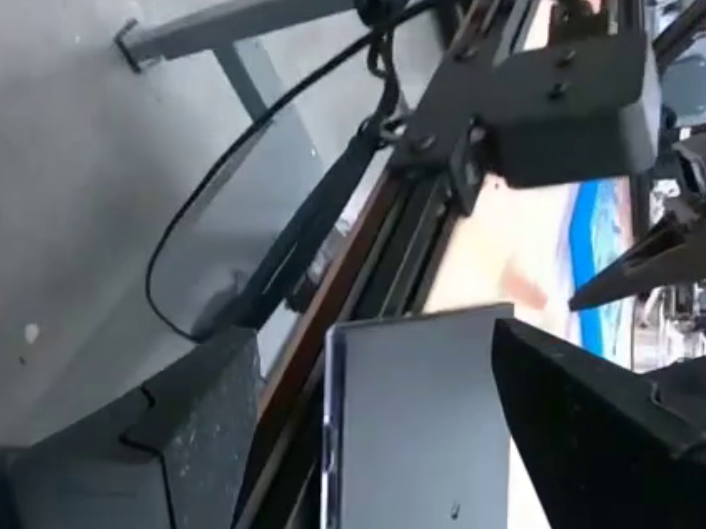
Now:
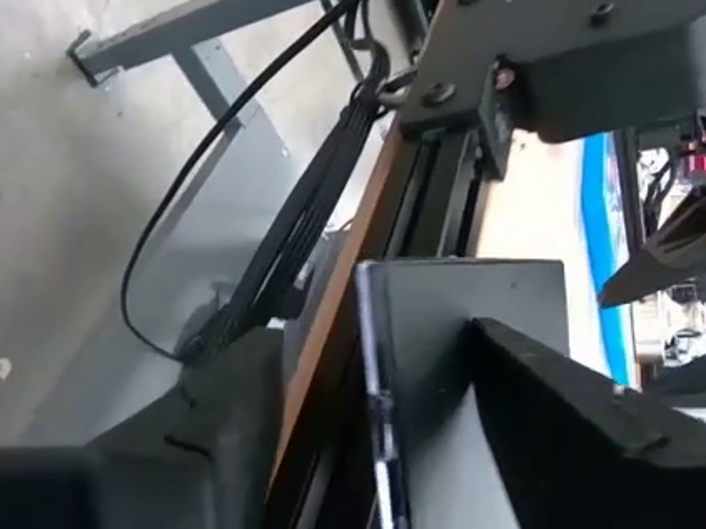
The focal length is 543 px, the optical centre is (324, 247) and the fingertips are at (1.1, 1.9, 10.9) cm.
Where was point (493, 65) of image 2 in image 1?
[469, 122]
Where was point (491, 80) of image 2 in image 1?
[466, 135]
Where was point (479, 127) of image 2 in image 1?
[450, 174]
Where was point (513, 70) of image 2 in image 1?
[484, 129]
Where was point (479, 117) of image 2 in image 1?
[450, 167]
